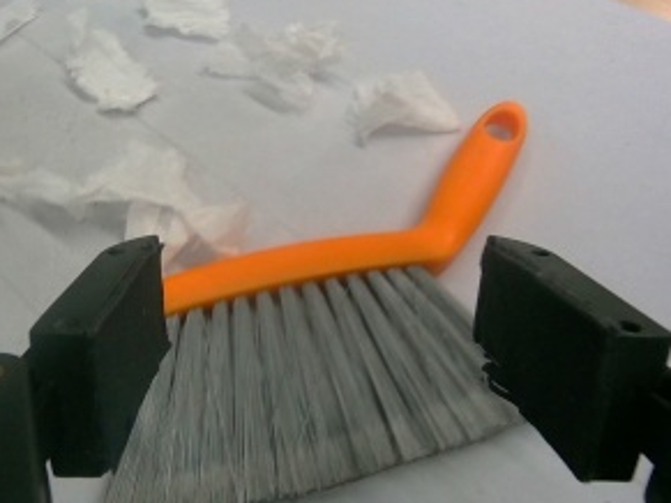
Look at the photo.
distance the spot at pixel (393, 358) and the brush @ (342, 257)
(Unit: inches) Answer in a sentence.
Measured point to point, the spot at pixel (393, 358) and the brush @ (342, 257) are 1.5 in apart.
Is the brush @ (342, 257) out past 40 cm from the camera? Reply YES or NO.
NO
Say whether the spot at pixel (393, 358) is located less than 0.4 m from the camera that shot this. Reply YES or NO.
YES
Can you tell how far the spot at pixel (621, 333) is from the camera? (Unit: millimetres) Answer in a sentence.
Relative to the camera, the spot at pixel (621, 333) sits at a depth of 72 mm.
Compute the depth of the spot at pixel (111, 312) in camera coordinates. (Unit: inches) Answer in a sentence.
The estimated depth of the spot at pixel (111, 312) from the camera is 2.8 in.
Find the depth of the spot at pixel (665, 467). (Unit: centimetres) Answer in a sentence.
The estimated depth of the spot at pixel (665, 467) from the camera is 7.0 cm.
